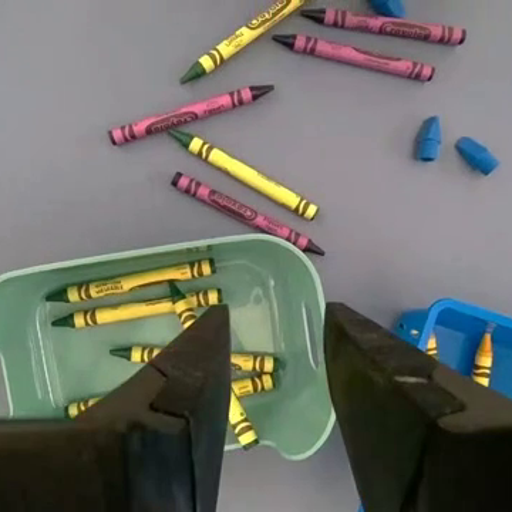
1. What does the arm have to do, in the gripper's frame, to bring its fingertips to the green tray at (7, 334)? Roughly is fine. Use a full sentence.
Using the gripper's own axes, the move from the fingertips to the green tray at (7, 334) is 12 centimetres to the left, 6 centimetres down and 10 centimetres forward.
